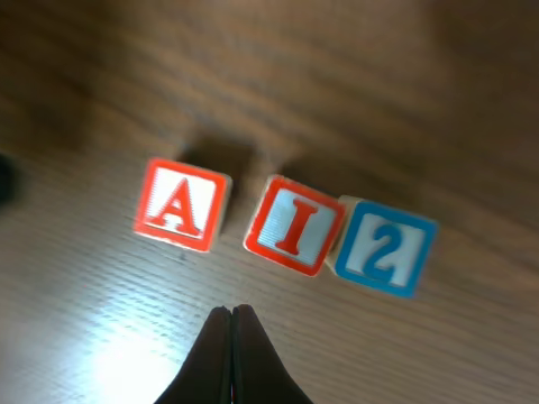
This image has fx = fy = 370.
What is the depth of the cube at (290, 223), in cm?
13.4
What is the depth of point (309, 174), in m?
0.16
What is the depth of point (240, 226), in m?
0.17
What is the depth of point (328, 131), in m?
0.16
